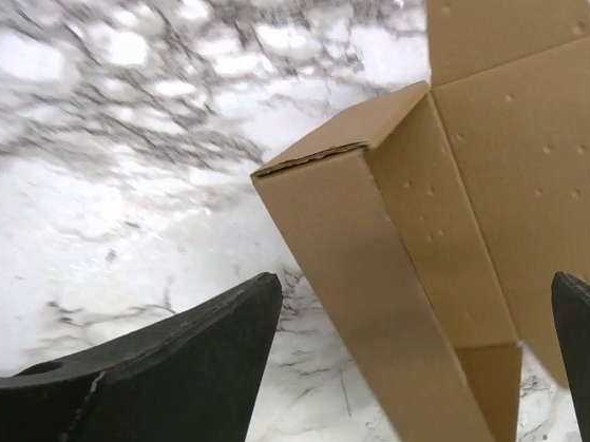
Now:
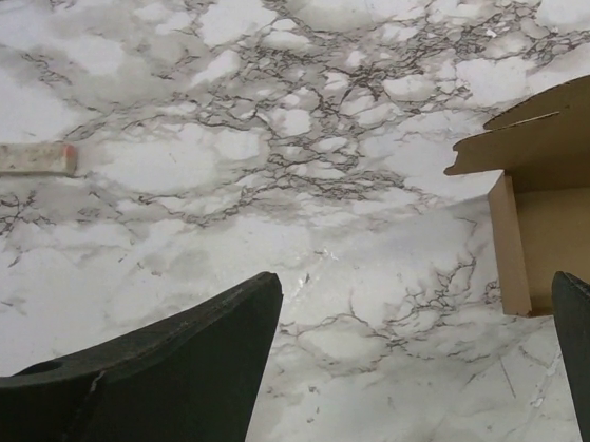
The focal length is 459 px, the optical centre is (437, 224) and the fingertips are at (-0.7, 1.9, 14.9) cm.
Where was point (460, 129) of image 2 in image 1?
[341, 107]
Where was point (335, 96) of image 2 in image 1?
[187, 27]
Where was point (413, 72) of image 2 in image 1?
[296, 21]
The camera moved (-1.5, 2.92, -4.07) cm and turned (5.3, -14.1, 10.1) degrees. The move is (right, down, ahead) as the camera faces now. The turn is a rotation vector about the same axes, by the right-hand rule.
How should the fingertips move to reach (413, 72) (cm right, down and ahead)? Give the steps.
Same point in image 1: (296, 21)
Lens distortion: small
Without the rotation = (296, 21) rotated by (-5.3, 14.1, -10.1) degrees = (389, 94)
Parallax in x = 389 - 413 = -24 px
Pixels from centre = 389 - 437 = -48 px
Depth = (focal length × move right - pixels from centre × move ahead) / parallax = (459 × (-1.5) - (-48) × (-4.07)) / (-24) = (-688.5 - 195.36) / (-24) = -883.86 / (-24) = 36.8 cm
Right of the camera = (x - centre x) × depth / focal length = (413 - 437) × 36.8 / 459 = -1.9 cm
Down from the camera = (y - centre y) × depth / focal length = (72 - 224) × 36.8 / 459 = -12.2 cm
From the fingertips = (right, down, depth) - fingertips = (-1.9, -12.2, 36.8) - (-0.7, 1.9, 14.9) = (-1.2, -14.1, 21.9) cm
If I closed now, would that point be between the fingertips? no
